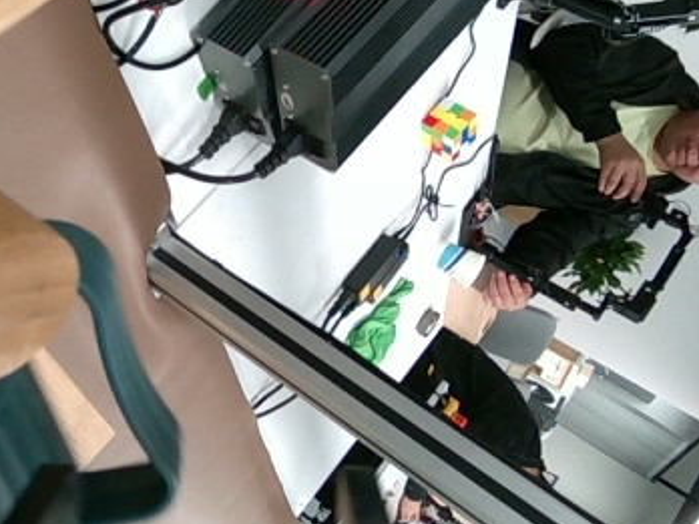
distance from the spot at pixel (382,255) to the spot at pixel (623,197) (m)? Digits only. 0.81
depth of the spot at pixel (436,205)
Give it in m. Digits only. 1.36
Can you estimate how far the spot at pixel (436,205) is from the spot at pixel (227,278) (m)? Digits only. 0.76
I want to know how far the spot at pixel (625,65) is from the camera. Give it in m. Digits only. 1.85
which one closer to camera, the spot at pixel (199,33) or the spot at pixel (623,197)? spot at pixel (199,33)
What distance separates the spot at pixel (382,255) from the camera (m)? Digits only. 1.22
